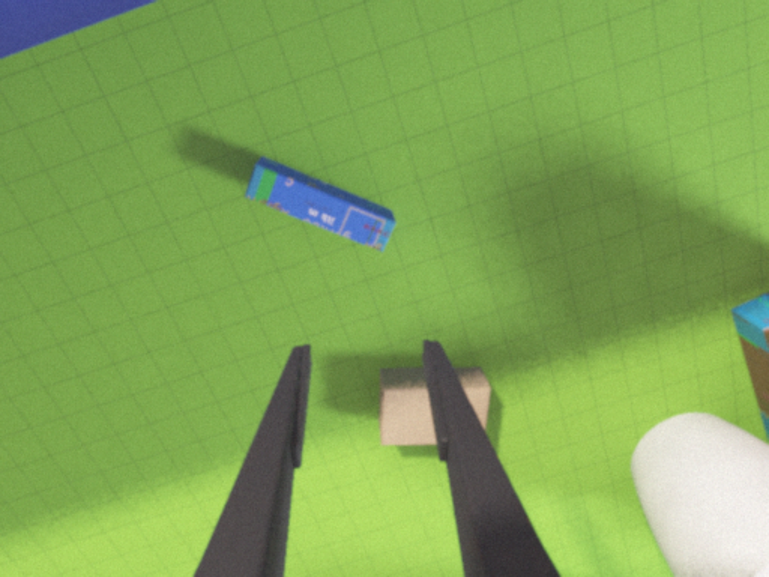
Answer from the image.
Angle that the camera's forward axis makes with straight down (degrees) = 22
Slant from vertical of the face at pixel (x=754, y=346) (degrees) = 0
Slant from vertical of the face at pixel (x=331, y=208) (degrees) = 89
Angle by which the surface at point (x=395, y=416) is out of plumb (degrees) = 90
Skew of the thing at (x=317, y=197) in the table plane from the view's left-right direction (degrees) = 24
